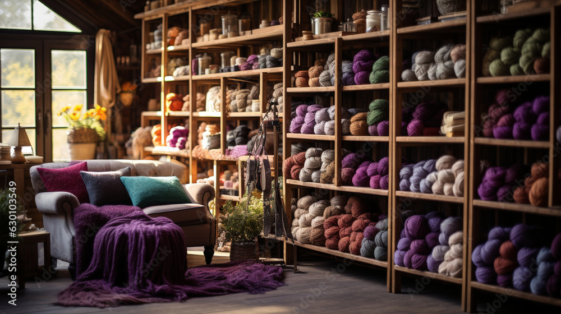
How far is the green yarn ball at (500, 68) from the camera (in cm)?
373.2
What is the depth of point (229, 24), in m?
6.18
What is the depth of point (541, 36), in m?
3.52
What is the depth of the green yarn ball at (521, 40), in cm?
362.9
